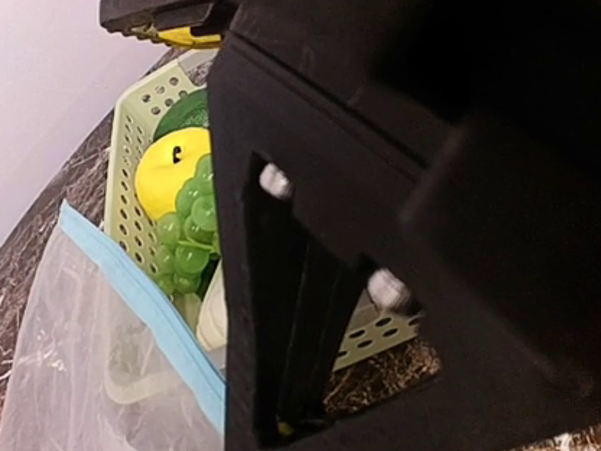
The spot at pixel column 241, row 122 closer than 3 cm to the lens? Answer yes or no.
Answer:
No.
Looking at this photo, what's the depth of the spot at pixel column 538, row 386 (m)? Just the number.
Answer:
0.038
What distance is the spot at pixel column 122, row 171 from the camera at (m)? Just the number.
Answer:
0.353
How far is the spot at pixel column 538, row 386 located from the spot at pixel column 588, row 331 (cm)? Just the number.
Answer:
0.9
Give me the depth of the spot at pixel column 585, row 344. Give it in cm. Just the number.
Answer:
3.2
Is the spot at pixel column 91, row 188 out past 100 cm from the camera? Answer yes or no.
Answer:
No.
